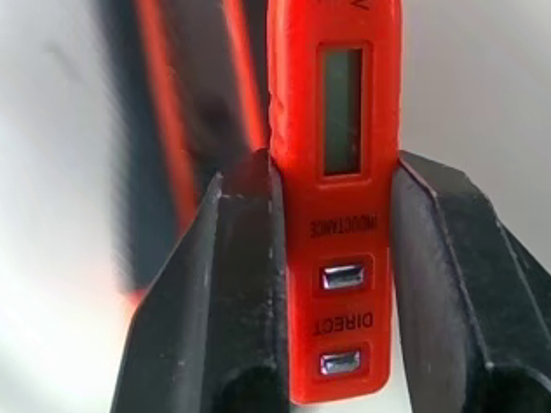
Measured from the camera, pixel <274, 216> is 7.9cm away.
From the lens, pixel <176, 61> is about 11.6cm away.
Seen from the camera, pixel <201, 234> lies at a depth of 8.0cm.
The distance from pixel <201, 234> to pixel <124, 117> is 4.7cm.
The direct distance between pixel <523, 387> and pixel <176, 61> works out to 7.7cm.
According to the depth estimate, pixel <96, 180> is 12.3cm from the camera.
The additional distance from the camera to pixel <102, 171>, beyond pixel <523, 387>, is 6.0cm.
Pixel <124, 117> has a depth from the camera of 12.0cm.
